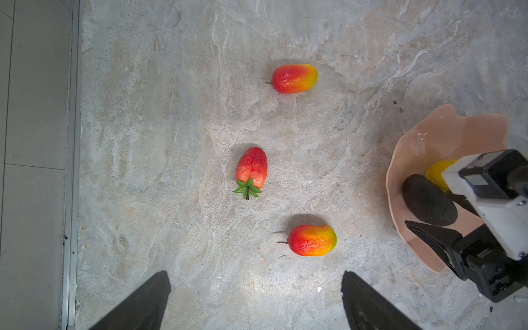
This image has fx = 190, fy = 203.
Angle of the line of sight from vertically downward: 8 deg
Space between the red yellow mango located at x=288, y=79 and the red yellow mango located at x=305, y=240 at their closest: 0.21m
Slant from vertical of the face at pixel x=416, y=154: 79 deg
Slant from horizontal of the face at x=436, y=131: 30 deg
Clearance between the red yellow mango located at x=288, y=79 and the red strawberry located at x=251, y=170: 0.10m
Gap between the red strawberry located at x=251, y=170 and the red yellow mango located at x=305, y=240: 0.08m
